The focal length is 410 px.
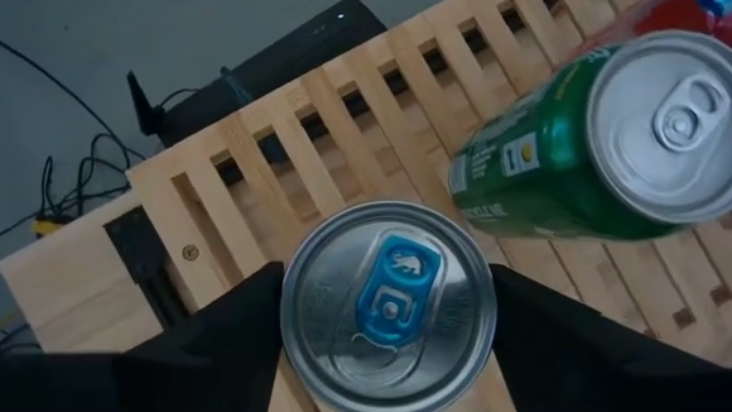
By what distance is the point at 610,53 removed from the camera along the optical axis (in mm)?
120

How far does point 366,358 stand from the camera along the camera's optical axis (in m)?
0.093

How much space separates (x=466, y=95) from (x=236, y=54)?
3.728 feet

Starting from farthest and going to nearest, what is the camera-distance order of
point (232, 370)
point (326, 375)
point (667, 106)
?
1. point (667, 106)
2. point (326, 375)
3. point (232, 370)

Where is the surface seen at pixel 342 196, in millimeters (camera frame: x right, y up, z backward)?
(-14, 5, -237)

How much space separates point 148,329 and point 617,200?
38.9 centimetres

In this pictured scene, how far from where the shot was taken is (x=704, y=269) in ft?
0.796

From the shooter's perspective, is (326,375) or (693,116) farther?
(693,116)

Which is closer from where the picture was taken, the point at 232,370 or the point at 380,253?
the point at 232,370

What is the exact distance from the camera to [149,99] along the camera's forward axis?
3.898 ft

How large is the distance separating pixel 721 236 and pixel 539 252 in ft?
0.369

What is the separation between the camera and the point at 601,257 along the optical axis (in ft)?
0.781

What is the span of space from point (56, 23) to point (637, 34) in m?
1.510

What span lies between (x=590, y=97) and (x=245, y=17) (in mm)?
1301

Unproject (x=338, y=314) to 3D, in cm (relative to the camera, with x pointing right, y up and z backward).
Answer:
(-0.6, -2.5, -9.4)

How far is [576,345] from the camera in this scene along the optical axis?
69 millimetres

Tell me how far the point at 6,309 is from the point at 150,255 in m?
1.127

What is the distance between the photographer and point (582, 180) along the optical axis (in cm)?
12.2

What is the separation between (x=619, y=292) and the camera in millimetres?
240

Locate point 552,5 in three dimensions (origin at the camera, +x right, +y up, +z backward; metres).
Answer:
(0.115, 0.124, -0.256)

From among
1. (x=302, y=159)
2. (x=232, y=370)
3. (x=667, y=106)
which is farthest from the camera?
(x=302, y=159)

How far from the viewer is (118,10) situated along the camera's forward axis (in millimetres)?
1194

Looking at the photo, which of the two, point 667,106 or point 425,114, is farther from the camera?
point 425,114
